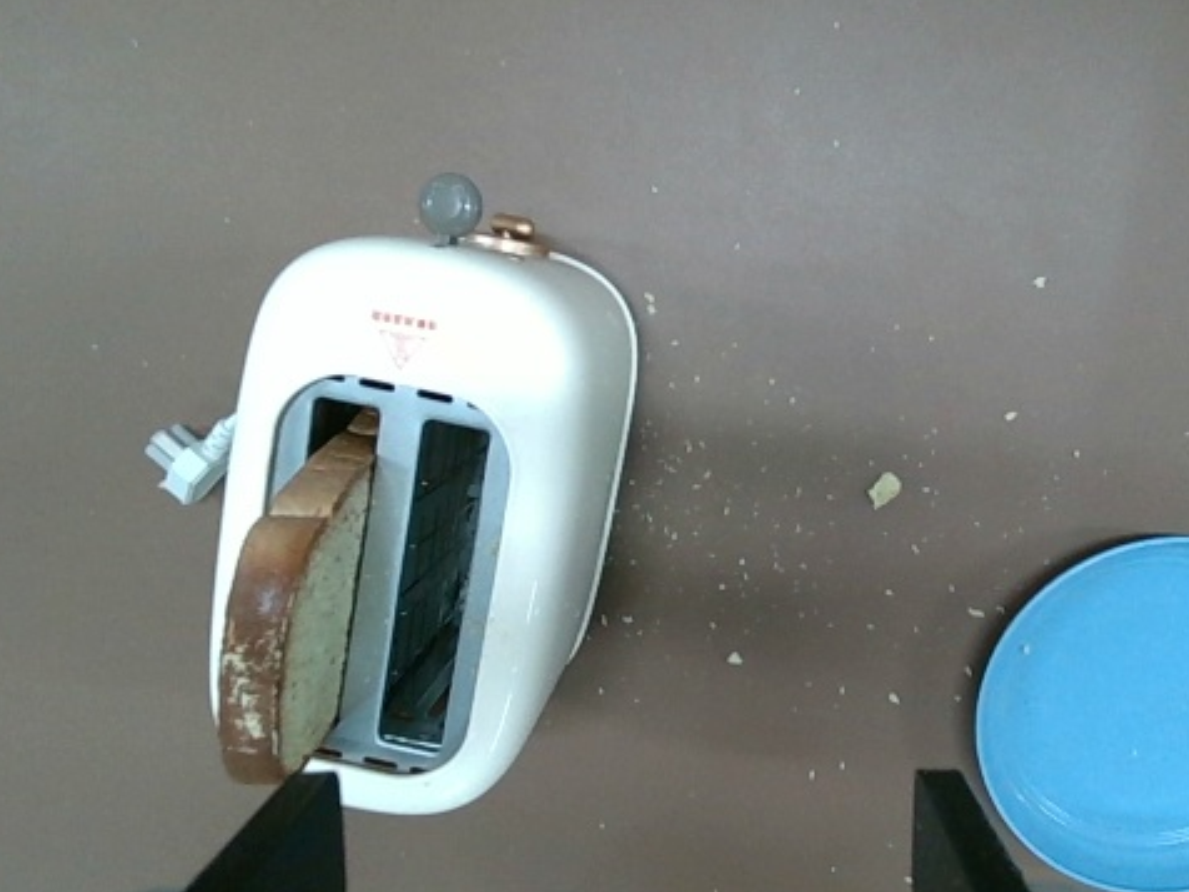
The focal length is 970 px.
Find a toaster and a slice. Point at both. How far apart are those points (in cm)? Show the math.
Toaster: at (488, 346), depth ≈ 34.4 cm
Slice: at (293, 595), depth ≈ 29.3 cm
Difference in the image plane ≈ 9.4 cm
Depth difference = 34.4 - 29.3 = 5.1 cm
Total distance = sqrt(difference in the image plane^2 + depth difference^2) = sqrt(9.4^2 + 5.1^2) = 10.7 cm
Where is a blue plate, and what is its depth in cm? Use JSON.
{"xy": [1175, 690], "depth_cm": 51.3}
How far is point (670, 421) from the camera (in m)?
0.51
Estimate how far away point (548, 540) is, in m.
0.36
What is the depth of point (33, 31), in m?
0.49
